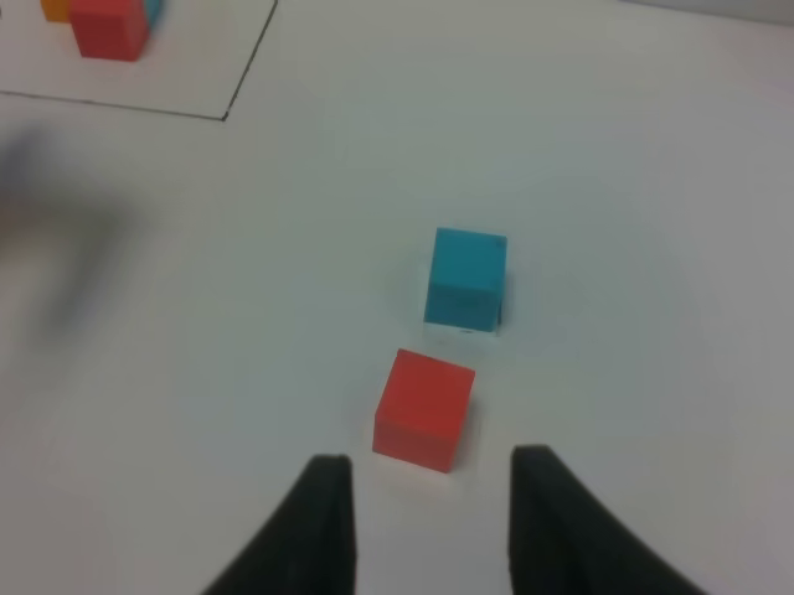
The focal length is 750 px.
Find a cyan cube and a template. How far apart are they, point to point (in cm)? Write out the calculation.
Cyan cube: pixel (468, 277), depth: about 41.1 cm
Template: pixel (186, 68), depth: about 56.1 cm
Gap across the image: about 25.0 cm
Depth gap = 56.1 - 41.1 = 15.0 cm
Straight-line distance = sqrt(gap across the image^2 + depth gap^2) = sqrt(25.0^2 + 15.0^2) = 29.2 cm
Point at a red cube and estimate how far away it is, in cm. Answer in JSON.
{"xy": [424, 407], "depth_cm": 36.3}
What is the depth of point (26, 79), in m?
0.538
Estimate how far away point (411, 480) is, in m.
0.378
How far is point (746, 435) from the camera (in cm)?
41.1
